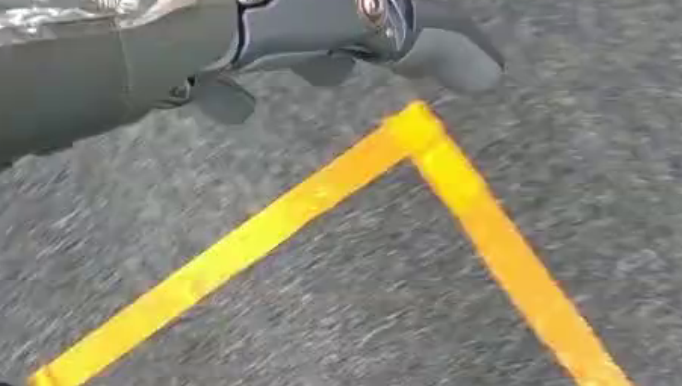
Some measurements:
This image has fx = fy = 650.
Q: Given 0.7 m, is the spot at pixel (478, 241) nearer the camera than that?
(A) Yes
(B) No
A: A
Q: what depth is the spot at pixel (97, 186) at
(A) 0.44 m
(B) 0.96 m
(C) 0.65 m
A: A
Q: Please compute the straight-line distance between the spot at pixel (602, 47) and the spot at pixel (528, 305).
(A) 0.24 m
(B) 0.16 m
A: B
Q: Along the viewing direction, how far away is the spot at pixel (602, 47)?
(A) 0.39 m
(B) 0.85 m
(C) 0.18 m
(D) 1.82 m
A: A
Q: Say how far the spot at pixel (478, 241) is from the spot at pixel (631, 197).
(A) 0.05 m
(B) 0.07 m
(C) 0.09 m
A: C
